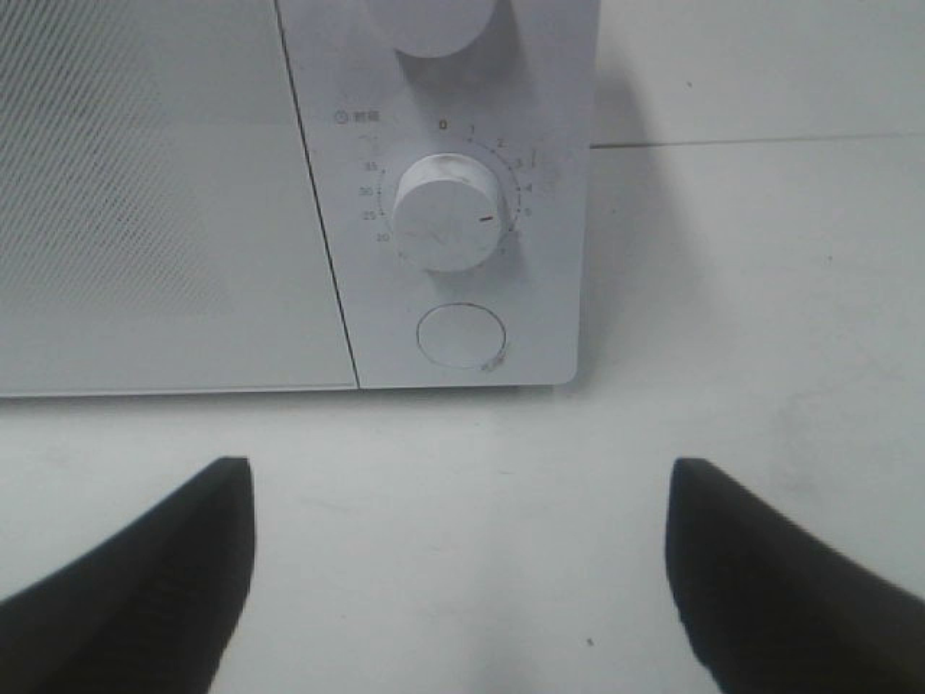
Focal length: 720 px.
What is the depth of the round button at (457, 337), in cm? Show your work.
Actual span: about 3.5 cm
Edges: (416, 337), (505, 337)
Apparent span = 505 - 416 = 89 px
Distance = focal length * actual span / apparent span = 720 * 3.5 / 89 = 28.3 cm
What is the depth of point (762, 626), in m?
0.091
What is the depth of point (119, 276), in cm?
27.8
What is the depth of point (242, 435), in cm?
31.3
